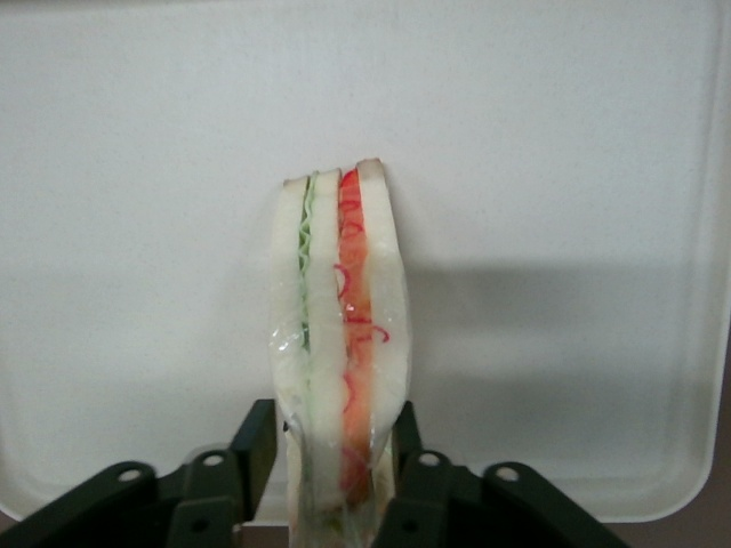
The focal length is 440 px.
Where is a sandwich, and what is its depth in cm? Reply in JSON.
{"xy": [340, 354], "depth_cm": 14.4}
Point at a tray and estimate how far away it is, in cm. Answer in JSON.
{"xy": [570, 171], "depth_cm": 19.9}
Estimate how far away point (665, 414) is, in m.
0.221
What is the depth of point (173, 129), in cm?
20.3
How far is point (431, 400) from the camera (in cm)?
22.6
